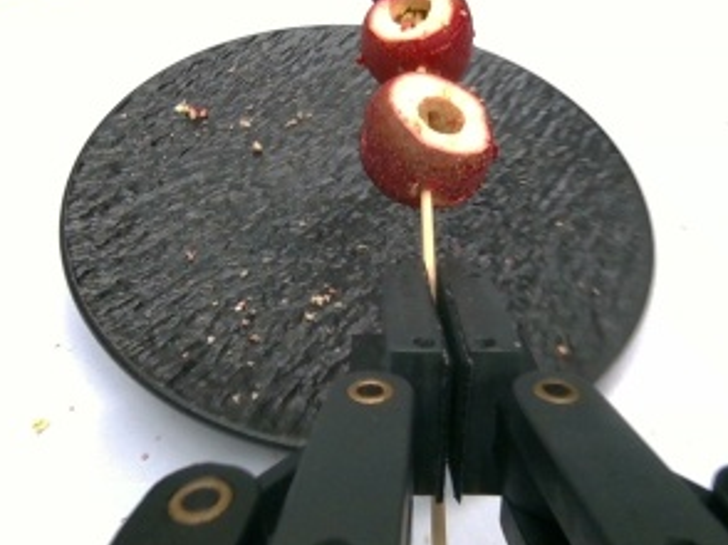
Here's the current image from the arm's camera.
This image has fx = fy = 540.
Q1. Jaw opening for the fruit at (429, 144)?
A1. Around 0.025 meters.

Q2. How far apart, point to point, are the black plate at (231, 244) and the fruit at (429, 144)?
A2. Around 0.112 meters.

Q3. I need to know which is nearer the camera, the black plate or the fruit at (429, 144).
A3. The fruit.

